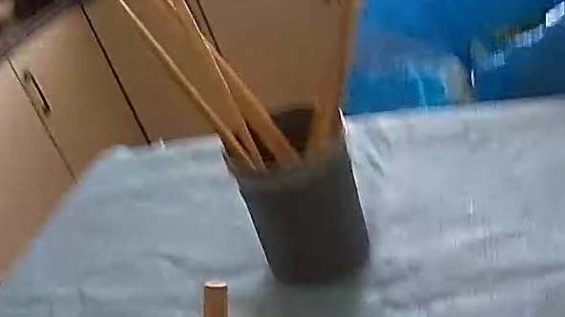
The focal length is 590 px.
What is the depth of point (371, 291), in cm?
37.2
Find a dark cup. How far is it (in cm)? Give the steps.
Pixel: (307, 215)
Endpoints: (253, 226), (358, 200)
Size in the image = √((358 − 253)² + (226 − 200)²) = 108 px
Real size ≈ 7.1 cm
Depth = focal length × real size ÷ size in the image = 590 × 7.1 ÷ 108 = 38.8 cm
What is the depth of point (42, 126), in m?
1.454
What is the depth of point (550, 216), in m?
0.355
